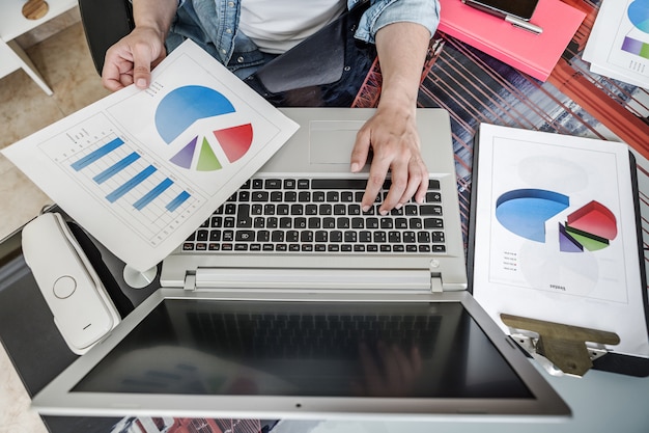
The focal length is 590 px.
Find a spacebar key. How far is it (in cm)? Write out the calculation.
Location: (339, 184)
Opposite edges: (311, 183), (366, 184)
Span in the image = √((366 - 311)² + (184 - 183)²) = 55 px
Physical span ≈ 6.5 cm
Distance from the camera = focal length · physical span / span in the image = 590 · 6.5 / 55 = 69.7 cm
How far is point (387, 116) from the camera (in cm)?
71.3
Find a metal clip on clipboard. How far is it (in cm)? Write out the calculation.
Location: (559, 344)
Opposite edges: (501, 319), (604, 354)
Span in the image = √((604 - 501)² + (354 - 319)²) = 109 px
Physical span ≈ 11.8 cm
Distance from the camera = focal length · physical span / span in the image = 590 · 11.8 / 109 = 63.9 cm
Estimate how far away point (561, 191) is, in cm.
71.2
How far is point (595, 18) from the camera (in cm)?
82.2
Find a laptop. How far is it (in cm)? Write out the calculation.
Location: (314, 303)
Opposite edges: (32, 403), (463, 282)
Span in the image = √((463 - 32)² + (403 - 282)²) = 448 px
Physical span ≈ 44.9 cm
Distance from the camera = focal length · physical span / span in the image = 590 · 44.9 / 448 = 59.1 cm
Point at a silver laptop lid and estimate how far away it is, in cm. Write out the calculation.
Location: (306, 359)
Opposite edges: (49, 384), (538, 372)
Span in the image = √((538 - 49)² + (384 - 372)²) = 489 px
Physical span ≈ 43.7 cm
Distance from the camera = focal length · physical span / span in the image = 590 · 43.7 / 489 = 52.7 cm
